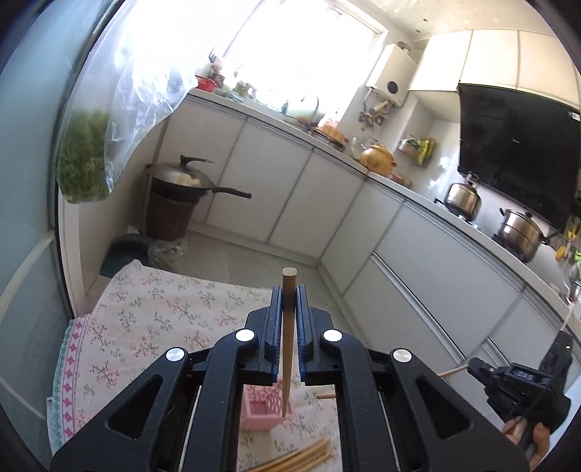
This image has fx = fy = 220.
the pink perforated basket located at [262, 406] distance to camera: 306 millimetres.
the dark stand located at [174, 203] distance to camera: 863 millimetres.
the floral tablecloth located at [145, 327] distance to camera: 368 millimetres.
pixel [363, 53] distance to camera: 1424 millimetres.
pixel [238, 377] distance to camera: 65 millimetres.
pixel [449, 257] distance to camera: 719 millimetres.
